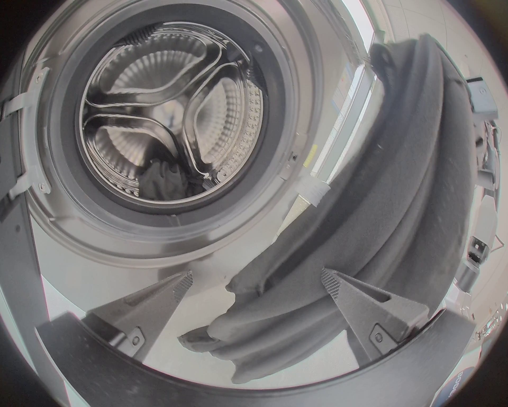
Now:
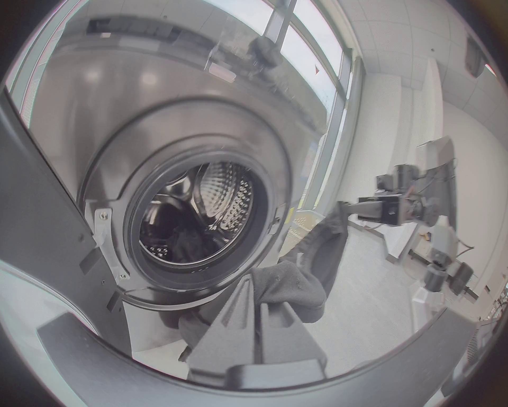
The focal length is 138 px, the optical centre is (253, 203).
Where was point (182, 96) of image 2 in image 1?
out of view
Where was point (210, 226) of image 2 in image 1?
[205, 175]
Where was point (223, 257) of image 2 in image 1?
[209, 202]
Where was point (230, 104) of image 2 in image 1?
out of view
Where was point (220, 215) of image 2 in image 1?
[219, 163]
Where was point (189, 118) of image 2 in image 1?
out of view
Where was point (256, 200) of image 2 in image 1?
[266, 118]
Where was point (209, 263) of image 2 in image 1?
[188, 207]
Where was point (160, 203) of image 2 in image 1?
[143, 132]
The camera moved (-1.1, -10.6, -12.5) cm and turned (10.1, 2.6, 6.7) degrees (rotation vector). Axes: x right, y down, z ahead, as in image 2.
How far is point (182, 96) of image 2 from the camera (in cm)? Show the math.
Same point in image 1: out of view, so can't triangulate
Depth ~ 12.8 cm
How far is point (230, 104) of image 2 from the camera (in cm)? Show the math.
Same point in image 1: out of view, so can't triangulate
Depth ~ 17.2 cm
